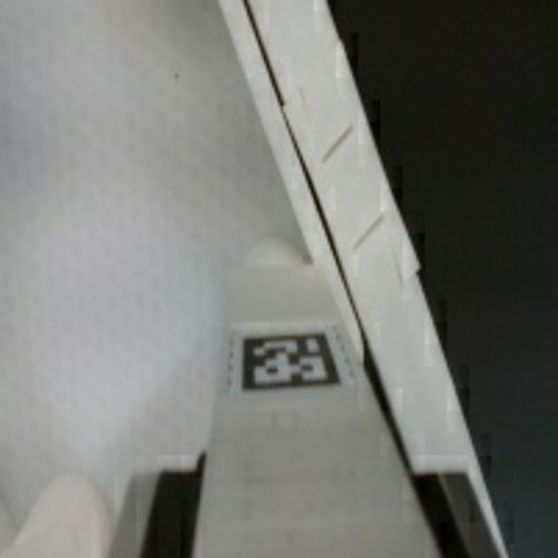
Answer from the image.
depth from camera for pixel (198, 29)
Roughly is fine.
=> 6 inches.
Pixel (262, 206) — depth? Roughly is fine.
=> 7 inches.
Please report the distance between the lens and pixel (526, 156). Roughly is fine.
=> 7 inches.
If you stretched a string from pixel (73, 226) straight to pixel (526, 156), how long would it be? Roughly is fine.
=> 7 inches.
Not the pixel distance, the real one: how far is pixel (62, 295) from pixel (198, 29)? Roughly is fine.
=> 3 inches.
